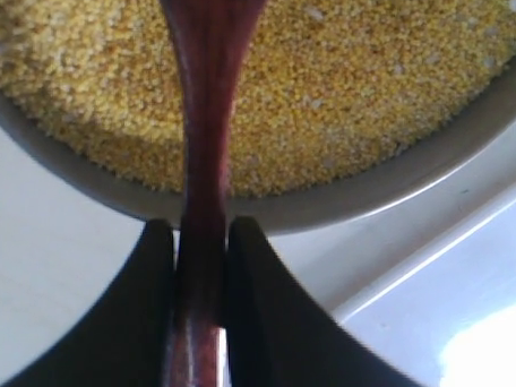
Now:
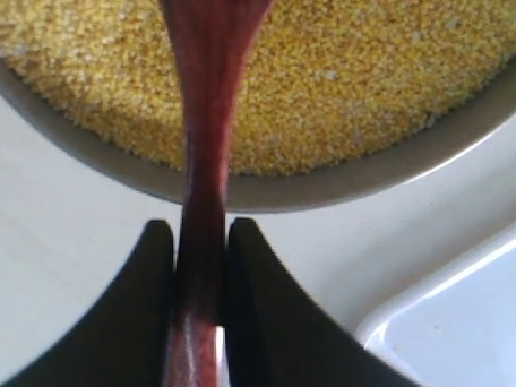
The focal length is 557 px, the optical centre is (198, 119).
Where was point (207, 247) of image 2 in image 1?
moved
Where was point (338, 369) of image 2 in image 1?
on the gripper
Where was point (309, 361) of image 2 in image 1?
on the gripper
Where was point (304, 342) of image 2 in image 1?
on the gripper
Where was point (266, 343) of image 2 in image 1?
on the gripper
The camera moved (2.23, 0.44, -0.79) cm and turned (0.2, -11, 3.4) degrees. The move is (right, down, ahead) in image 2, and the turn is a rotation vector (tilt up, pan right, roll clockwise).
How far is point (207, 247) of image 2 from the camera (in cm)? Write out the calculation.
Match in image 1: it moved, so can't triangulate
Depth ≈ 10.4 cm
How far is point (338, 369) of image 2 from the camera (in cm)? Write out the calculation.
Match in image 1: it moves with the camera, so can't triangulate
Depth ≈ 6.8 cm
